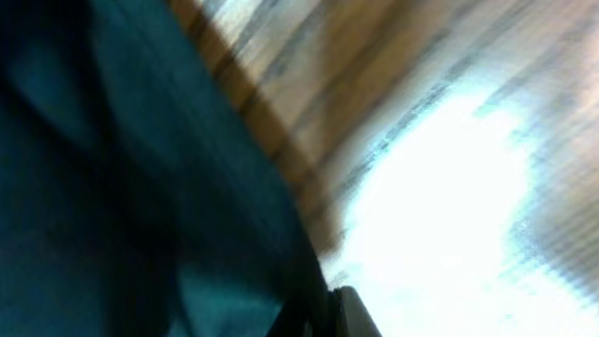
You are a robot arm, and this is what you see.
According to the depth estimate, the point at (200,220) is 0.104 metres from the camera.
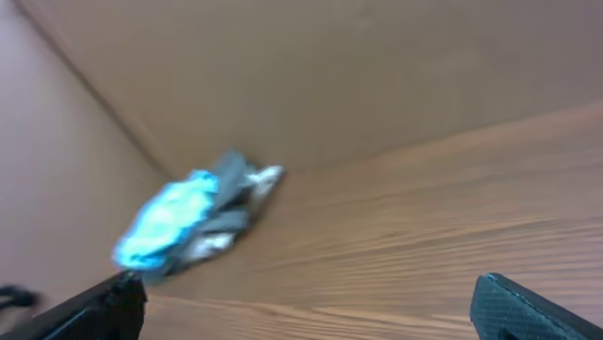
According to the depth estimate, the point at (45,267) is 0.824 metres from the camera.
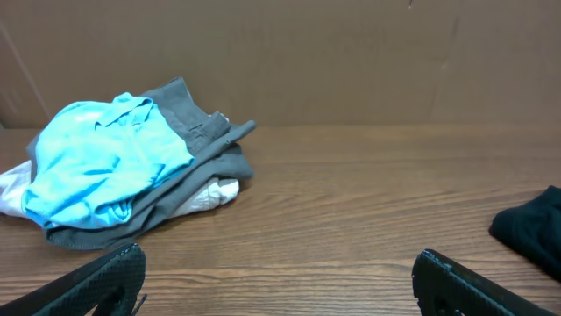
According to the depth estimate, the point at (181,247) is 0.317 metres from the camera.
